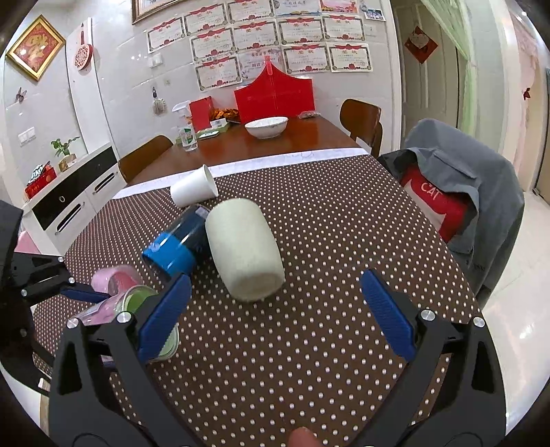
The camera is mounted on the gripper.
In order to be centred horizontally, the blue cup located at (178,244) would have to be shifted to the right.
Horizontal move in the image needed to bring the white paper cup located at (193,189) to the cloth located at (309,360): right.
If the pale green cup located at (245,251) were picked up and set down at the pink cup located at (114,279), it would have traveled across the image to the left.
Pushing the cloth located at (309,360) to the white paper cup located at (193,189) moves it, in depth from the camera, farther
In distance from the camera, the white paper cup located at (193,189) compared with the blue cup located at (178,244) is farther.
